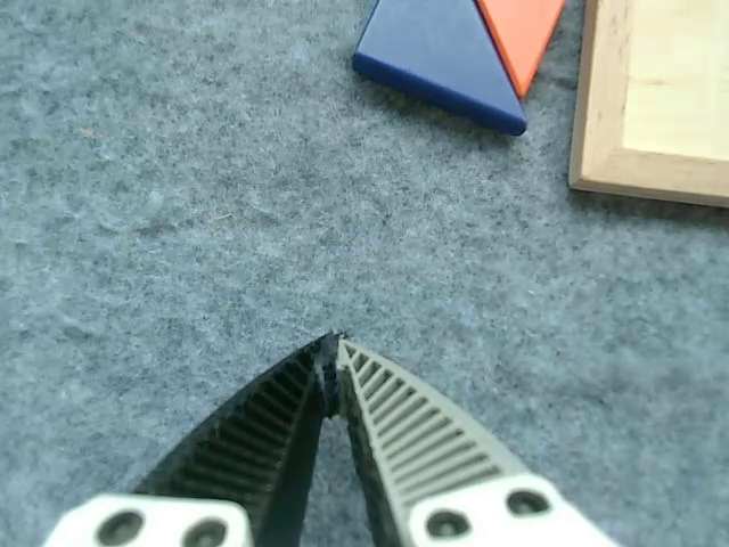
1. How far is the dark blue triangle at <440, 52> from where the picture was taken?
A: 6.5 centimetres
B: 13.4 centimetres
B
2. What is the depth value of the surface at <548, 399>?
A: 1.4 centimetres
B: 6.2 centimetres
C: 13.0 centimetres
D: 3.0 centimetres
C
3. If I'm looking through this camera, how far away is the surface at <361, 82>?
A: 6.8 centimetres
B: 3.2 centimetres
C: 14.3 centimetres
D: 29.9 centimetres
C
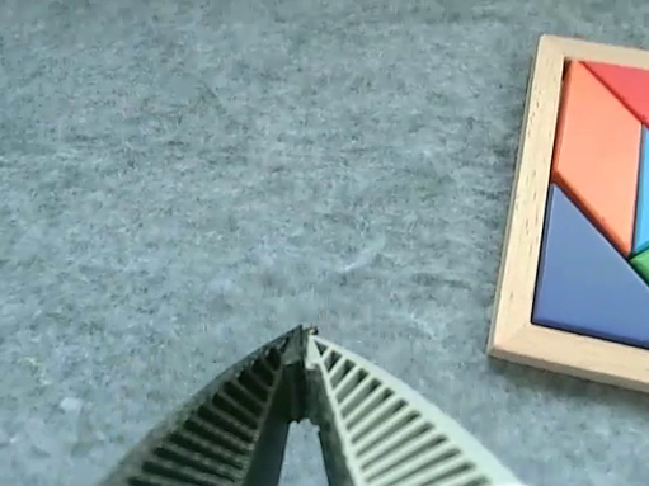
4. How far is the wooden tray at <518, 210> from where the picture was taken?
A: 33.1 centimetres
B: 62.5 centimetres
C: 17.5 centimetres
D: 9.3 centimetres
C
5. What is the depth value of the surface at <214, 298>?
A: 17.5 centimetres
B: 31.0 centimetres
A
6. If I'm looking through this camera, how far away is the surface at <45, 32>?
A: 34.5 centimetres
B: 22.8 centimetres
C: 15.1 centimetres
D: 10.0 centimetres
B
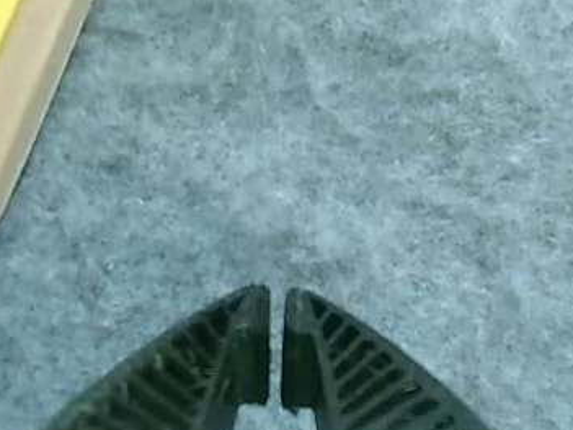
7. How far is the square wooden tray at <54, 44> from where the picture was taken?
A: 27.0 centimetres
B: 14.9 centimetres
B
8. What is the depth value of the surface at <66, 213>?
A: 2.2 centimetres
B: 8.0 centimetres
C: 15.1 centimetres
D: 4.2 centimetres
C
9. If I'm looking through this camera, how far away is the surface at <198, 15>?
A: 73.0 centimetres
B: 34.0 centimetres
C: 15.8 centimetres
C
